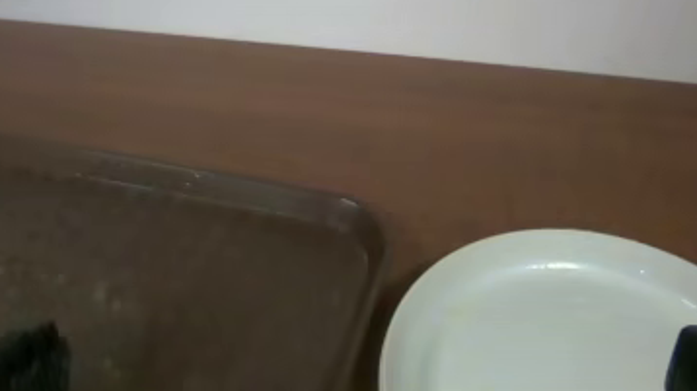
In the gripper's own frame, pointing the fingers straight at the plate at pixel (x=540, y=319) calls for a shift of 87 mm to the right and 149 mm down.
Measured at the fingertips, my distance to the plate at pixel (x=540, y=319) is 246 mm.
